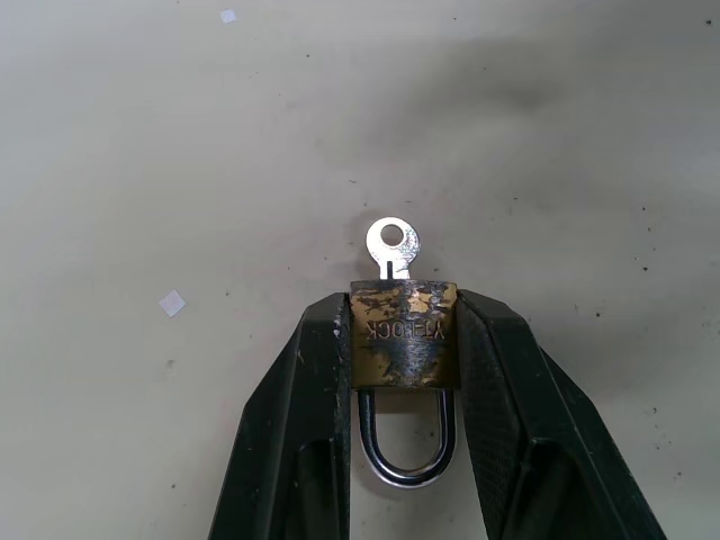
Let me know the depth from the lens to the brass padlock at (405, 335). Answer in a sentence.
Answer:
Its depth is about 9.1 centimeters.
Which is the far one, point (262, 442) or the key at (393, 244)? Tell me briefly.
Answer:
Probably the key at (393, 244).
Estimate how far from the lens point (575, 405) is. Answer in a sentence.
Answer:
It's roughly 6.4 centimeters from the lens.
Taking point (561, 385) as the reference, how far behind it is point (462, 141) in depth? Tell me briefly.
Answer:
Around 5.2 centimeters, I think.
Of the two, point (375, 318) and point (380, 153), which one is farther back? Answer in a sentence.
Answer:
The farther one is point (380, 153).
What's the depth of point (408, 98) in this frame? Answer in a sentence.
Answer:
The camera is 12.3 centimeters from point (408, 98).
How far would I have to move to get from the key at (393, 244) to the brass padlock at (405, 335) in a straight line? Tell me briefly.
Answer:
roughly 2.2 centimeters
